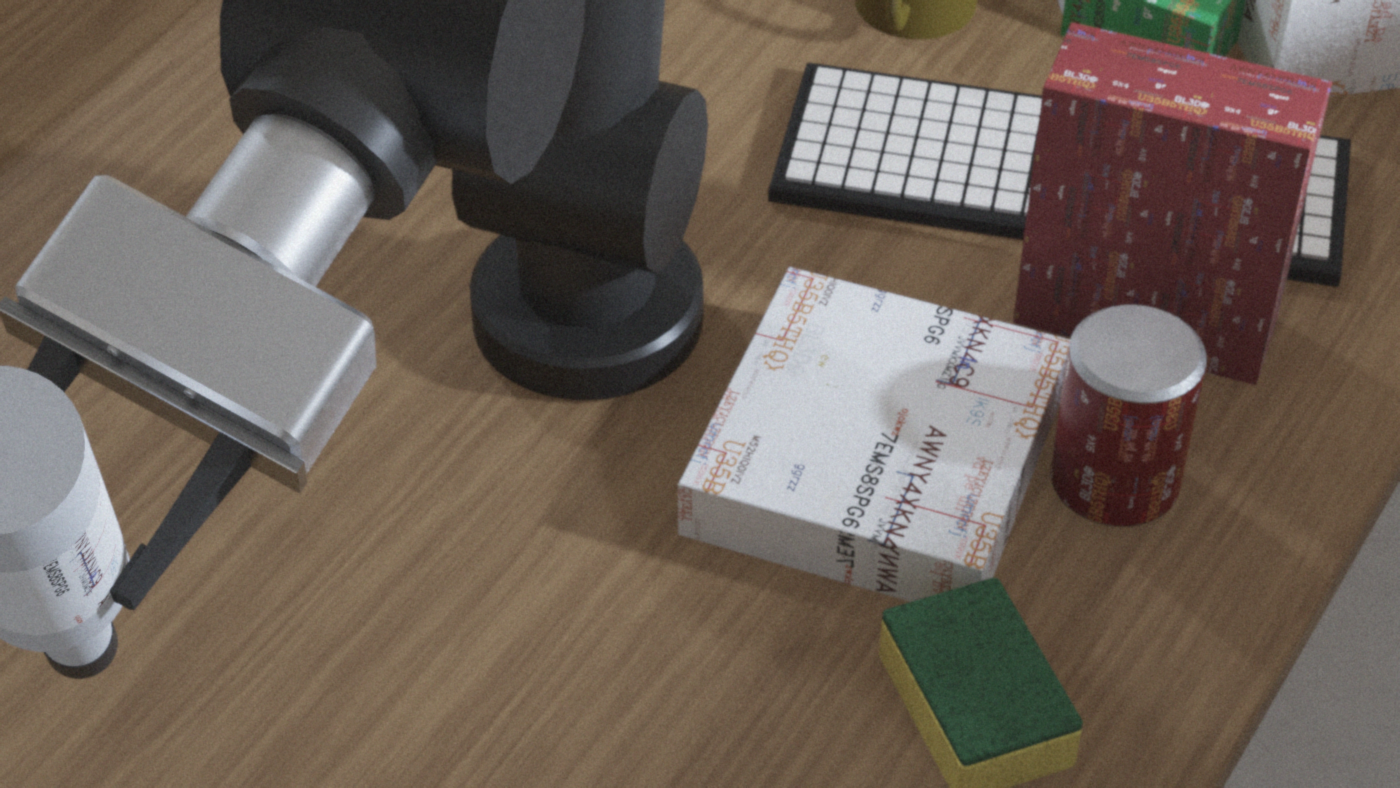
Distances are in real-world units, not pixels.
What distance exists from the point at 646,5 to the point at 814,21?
39.8 cm

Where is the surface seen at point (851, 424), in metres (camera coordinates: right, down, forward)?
(0.085, 0.017, 1.457)

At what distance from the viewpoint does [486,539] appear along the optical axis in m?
1.456

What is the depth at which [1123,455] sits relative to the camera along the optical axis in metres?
1.416

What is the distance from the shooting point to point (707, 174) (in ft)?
5.475

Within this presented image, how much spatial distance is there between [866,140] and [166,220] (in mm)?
748

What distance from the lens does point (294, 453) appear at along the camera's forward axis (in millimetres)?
979

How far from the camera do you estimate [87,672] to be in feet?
3.479

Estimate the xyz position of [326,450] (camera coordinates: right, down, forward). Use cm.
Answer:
(-21.6, 3.3, 150.2)

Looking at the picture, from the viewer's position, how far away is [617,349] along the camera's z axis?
151.0cm

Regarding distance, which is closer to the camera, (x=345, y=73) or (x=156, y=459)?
(x=345, y=73)

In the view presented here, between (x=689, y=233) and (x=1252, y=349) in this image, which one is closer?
(x=1252, y=349)

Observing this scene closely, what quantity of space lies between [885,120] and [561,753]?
1.723ft

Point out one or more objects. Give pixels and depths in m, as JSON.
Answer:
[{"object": "sponge", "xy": [979, 687], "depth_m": 1.338}, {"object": "can", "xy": [1127, 414], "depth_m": 1.393}]

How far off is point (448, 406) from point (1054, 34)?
52.4 cm

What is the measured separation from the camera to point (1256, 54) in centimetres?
173.0

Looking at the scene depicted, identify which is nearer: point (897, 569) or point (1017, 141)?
point (897, 569)

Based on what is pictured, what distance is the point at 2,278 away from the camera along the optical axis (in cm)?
160.0
